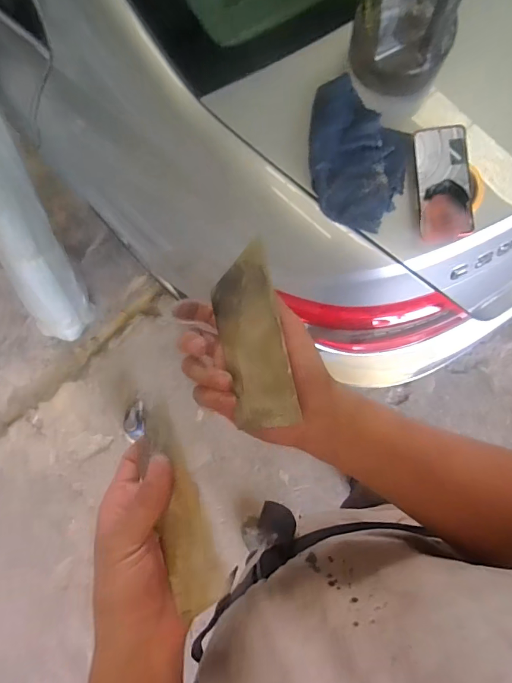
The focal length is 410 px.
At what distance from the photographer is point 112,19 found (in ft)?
2.20

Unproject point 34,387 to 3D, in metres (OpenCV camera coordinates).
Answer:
(-0.904, 0.188, 1.656)

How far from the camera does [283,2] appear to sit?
682 millimetres

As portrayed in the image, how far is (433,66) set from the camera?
58.5 centimetres

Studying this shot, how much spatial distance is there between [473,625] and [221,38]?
0.81m

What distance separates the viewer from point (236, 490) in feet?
4.87

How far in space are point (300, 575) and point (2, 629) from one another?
5.145ft

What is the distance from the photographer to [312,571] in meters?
0.34

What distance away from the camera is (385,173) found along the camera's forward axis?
604 mm

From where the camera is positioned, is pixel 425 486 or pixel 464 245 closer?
pixel 425 486

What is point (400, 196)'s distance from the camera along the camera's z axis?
23.78 inches

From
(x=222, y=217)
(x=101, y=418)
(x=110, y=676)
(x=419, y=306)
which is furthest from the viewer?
(x=101, y=418)

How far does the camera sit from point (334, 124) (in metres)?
0.61

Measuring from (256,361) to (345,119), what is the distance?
1.540ft

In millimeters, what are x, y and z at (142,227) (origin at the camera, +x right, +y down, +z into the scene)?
(-287, -288, 1028)

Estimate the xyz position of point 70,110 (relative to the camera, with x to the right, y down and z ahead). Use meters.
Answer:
(-0.406, -0.507, 0.890)

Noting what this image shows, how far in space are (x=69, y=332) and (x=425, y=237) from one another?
140.9 cm

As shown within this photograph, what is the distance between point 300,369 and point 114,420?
4.658ft

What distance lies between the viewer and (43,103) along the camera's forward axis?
0.91m

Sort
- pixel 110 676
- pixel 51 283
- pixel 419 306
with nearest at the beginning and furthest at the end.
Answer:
pixel 110 676, pixel 419 306, pixel 51 283

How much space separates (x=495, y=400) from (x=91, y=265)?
1.66 meters

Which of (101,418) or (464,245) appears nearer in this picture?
(464,245)

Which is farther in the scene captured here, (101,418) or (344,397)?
(101,418)
